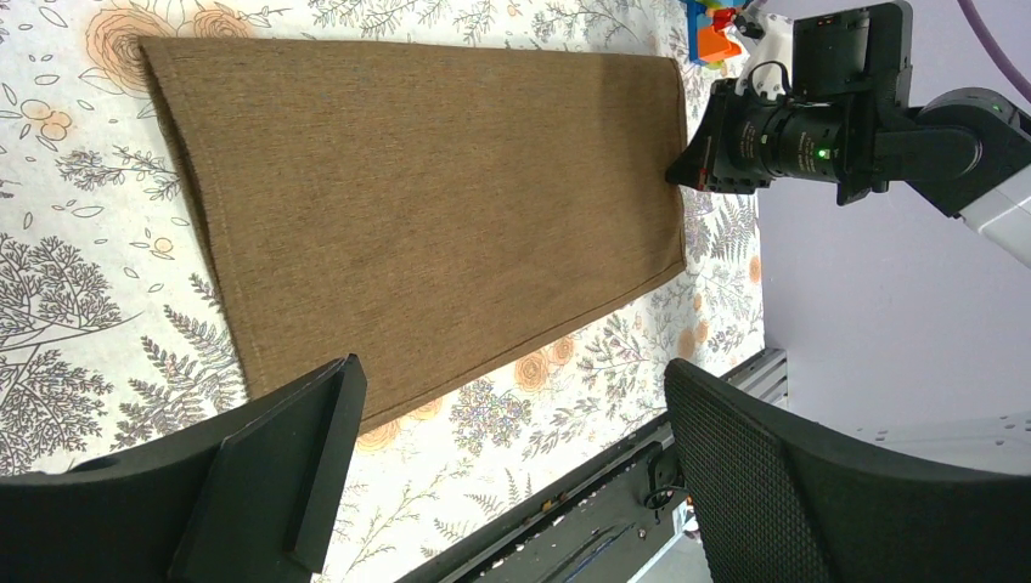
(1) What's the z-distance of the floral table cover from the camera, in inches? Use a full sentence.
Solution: Relative to the camera, the floral table cover sits at a depth of 9.7 inches.
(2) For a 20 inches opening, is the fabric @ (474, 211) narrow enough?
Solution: Yes.
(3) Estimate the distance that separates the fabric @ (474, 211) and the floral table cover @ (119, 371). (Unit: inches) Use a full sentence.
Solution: In the real scene, the fabric @ (474, 211) and the floral table cover @ (119, 371) are separated by 9.3 inches, point to point.
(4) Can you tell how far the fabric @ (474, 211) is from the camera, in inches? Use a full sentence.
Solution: The picture puts the fabric @ (474, 211) at a depth of 15.4 inches.
